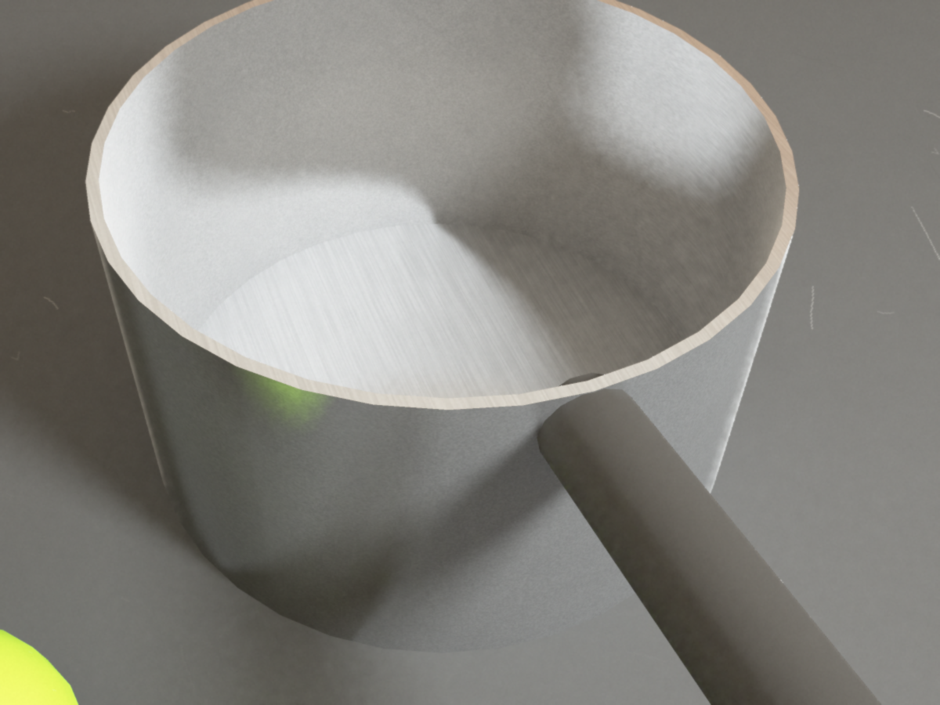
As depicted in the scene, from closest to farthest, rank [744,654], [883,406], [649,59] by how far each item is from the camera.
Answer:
1. [744,654]
2. [649,59]
3. [883,406]

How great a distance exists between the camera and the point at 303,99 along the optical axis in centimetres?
38.0

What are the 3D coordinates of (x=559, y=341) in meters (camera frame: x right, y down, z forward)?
(0.028, -0.003, 0.391)

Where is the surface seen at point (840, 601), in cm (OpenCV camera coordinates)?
(9.7, 6.5, 33.3)

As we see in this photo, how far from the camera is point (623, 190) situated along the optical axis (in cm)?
39.1

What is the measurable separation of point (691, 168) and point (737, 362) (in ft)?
0.30

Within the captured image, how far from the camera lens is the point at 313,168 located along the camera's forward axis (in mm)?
398

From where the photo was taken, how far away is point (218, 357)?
0.843 feet

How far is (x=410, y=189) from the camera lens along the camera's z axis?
1.368 feet

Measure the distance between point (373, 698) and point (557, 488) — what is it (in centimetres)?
7.8

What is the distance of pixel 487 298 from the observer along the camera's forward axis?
1.324 feet

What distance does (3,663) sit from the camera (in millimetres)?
253

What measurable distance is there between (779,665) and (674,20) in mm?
385

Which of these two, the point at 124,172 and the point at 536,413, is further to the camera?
the point at 124,172

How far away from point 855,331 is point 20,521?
25.7 cm

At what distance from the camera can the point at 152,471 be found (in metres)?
0.36

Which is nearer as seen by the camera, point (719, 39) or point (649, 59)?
point (649, 59)
